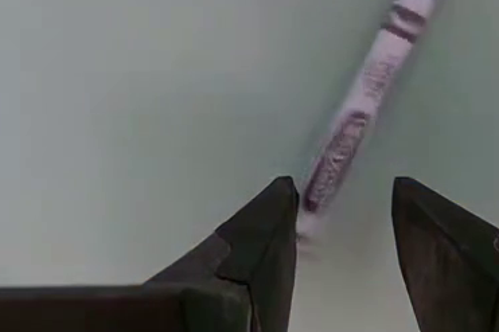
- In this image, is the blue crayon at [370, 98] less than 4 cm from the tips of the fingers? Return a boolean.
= true
